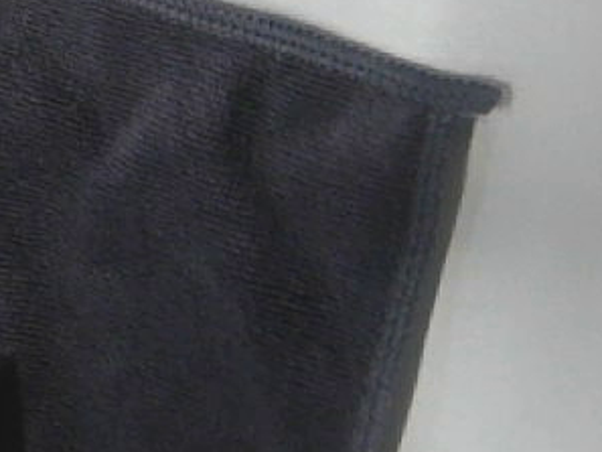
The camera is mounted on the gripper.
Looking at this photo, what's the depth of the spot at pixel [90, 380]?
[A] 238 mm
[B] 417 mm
A
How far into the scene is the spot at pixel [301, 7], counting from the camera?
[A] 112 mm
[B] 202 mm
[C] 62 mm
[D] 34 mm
B
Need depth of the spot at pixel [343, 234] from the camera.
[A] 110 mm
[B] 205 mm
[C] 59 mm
B
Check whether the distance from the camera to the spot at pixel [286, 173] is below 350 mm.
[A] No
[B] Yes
B
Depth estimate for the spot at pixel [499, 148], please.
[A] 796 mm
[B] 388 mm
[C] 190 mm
C
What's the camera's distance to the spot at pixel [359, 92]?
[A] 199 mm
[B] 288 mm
A
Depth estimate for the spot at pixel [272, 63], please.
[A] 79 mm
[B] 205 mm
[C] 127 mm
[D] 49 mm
B
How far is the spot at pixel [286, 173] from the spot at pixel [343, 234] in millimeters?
17 mm.
